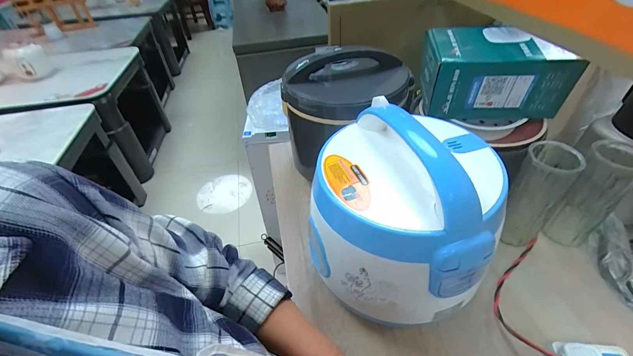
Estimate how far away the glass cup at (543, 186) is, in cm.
55.2
